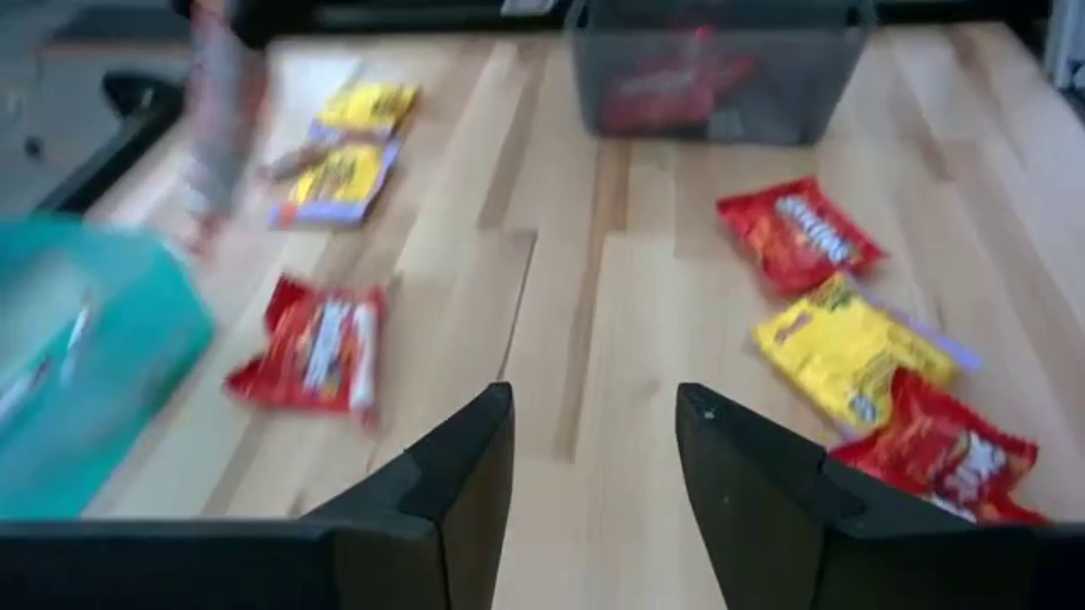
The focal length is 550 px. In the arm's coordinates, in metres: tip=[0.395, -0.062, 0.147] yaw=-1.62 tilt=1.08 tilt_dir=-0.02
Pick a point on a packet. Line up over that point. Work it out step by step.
Packet: pixel (807, 243)
Where the gripper would land: (597, 603)
Error right in the image: about 0.134 m
Error up in the image: about 0.184 m
Image right, in the arm's axes = (cos(yaw), sin(yaw)) = (cos(-1.62), sin(-1.62)) = (-0.049, -0.999)
Image up, in the arm's axes = (-sin(yaw), cos(yaw)) = (0.999, -0.049)
Move = error right * image right + error up * image up = 0.134 * (-0.049, -0.999) + 0.184 * (0.999, -0.049) = (0.177, -0.143) m
Goal = tip + move = (0.395, -0.062) + (0.177, -0.143) = (0.572, -0.205) m
Distance to move = sqrt(0.177^2 + (-0.143)^2) = 0.228 m
Lined up before moving (within 0.02 m)? 0.228 >= 0.02, so no
